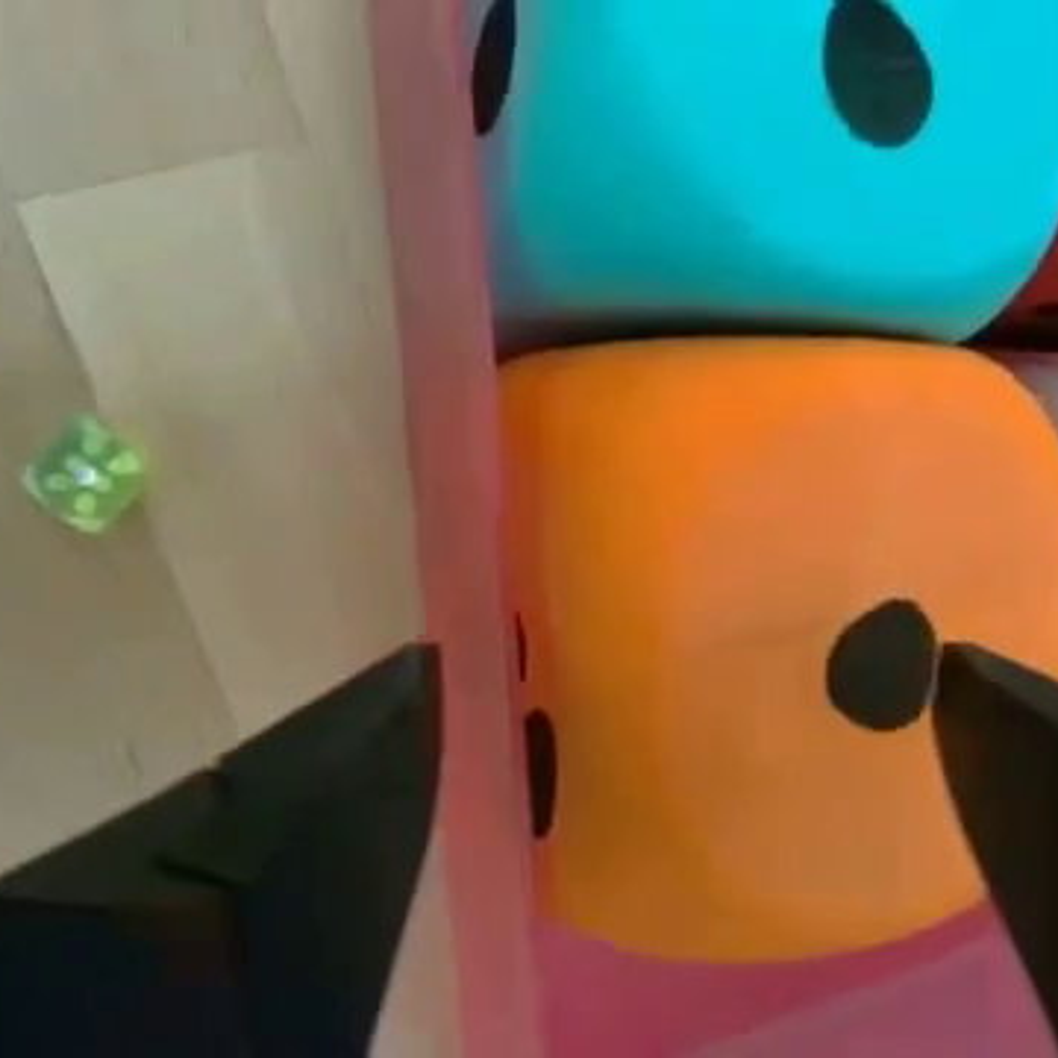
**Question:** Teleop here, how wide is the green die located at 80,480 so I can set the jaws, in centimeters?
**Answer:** about 1.4cm

